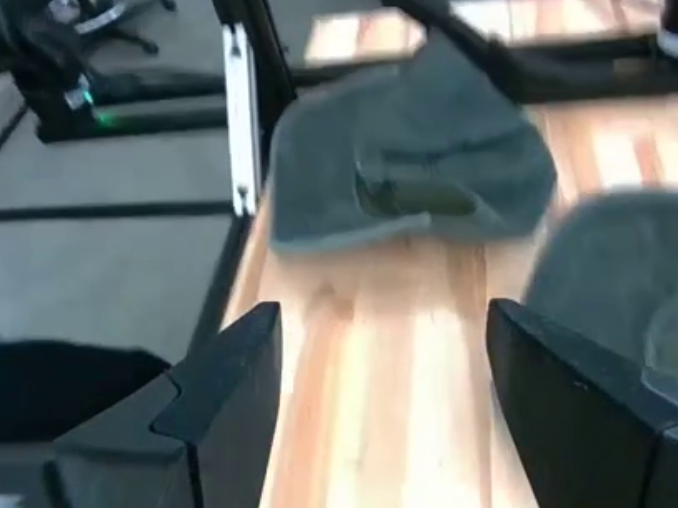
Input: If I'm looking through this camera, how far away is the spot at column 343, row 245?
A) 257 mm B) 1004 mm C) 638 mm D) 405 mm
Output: D) 405 mm
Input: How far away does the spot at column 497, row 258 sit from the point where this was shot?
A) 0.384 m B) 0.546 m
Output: A) 0.384 m
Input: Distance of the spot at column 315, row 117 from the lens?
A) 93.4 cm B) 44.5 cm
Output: B) 44.5 cm
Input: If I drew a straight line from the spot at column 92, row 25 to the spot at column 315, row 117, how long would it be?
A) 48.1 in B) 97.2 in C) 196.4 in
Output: B) 97.2 in
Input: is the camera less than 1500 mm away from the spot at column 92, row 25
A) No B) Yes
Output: A) No
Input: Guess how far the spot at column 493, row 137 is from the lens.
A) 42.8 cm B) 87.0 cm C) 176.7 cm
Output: A) 42.8 cm
